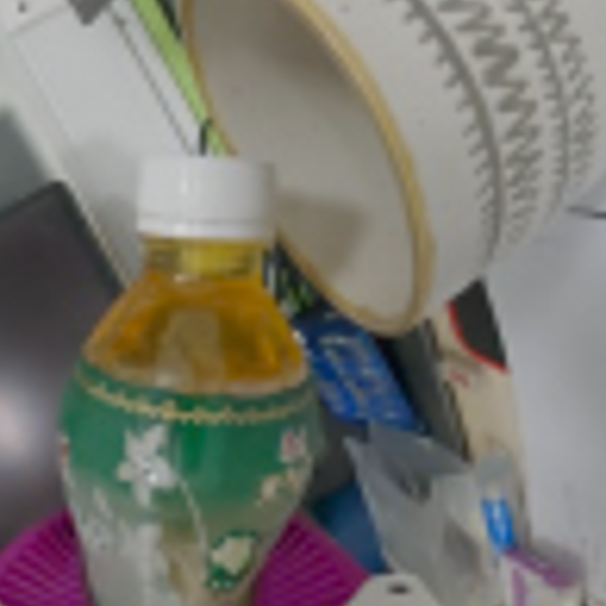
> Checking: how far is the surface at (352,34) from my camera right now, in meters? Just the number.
0.070
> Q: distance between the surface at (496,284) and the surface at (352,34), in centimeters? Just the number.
17.6
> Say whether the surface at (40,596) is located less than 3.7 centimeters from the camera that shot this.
no
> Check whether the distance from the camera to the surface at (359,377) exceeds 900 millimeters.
no
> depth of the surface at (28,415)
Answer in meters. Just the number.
0.343
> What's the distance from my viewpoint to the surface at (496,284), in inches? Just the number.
8.9
